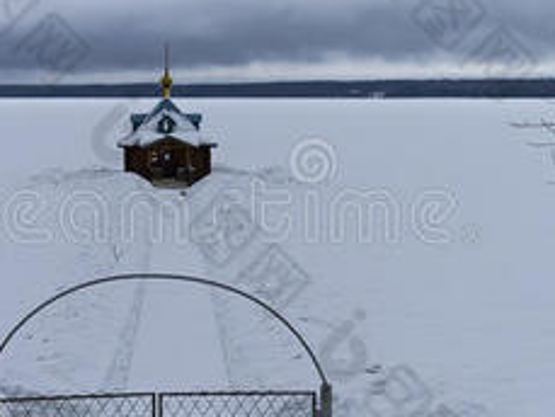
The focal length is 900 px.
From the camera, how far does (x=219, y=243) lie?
3472 cm

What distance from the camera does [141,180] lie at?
54338mm

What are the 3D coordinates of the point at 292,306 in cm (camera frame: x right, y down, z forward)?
(38, 290, 2678)

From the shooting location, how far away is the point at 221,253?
107ft

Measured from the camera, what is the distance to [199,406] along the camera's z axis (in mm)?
16592

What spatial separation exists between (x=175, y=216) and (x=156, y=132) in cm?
1477

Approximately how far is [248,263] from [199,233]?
5.28 meters

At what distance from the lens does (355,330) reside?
79.2ft

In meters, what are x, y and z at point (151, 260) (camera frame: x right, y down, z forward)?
(-4.31, 1.77, 30.24)

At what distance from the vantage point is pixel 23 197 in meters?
51.0

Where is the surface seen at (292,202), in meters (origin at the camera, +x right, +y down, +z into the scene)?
(0.74, -0.34, 50.77)

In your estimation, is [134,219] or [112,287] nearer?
[112,287]

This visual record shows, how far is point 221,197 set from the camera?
159 feet

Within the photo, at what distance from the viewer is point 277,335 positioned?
70.4ft

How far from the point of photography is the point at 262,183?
58.7 meters

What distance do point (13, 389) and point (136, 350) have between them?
10.8ft

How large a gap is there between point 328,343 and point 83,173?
4390 centimetres

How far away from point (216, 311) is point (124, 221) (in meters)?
17.2

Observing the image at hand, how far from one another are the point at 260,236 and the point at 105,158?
4195 cm
